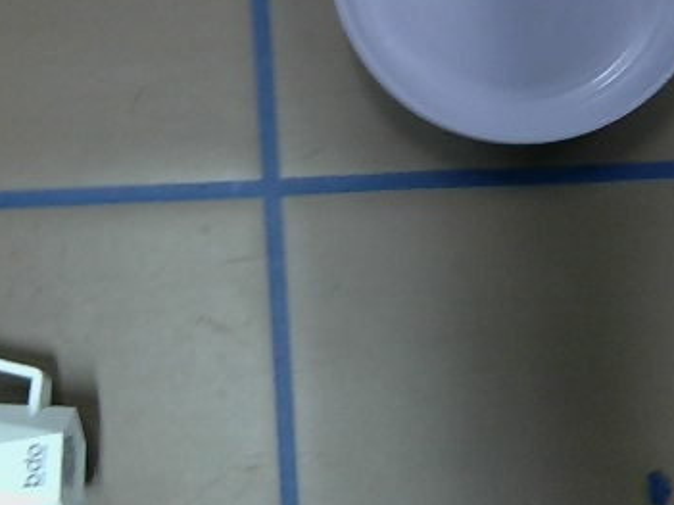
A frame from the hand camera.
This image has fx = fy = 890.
What's the depth of the surface at x=561, y=490 in this frame? -> Roughly 513 mm from the viewpoint.
Please report the distance between the lens and the surface at x=96, y=294. -> Close to 495 mm.
How long would a straight line from the surface at x=191, y=217 to the surface at x=96, y=294 be? -> roughly 68 mm
depth of the surface at x=160, y=200 -> It's about 487 mm away.
If I'm looking through this camera, how far away is the surface at x=183, y=327? -> That's 498 mm.
From the camera, how far is the surface at x=563, y=456? -> About 510 mm from the camera.
Need depth of the surface at x=442, y=375 from the camera. -> The depth is 502 mm.
Depth estimate for the surface at x=191, y=217, please. -> Close to 488 mm.
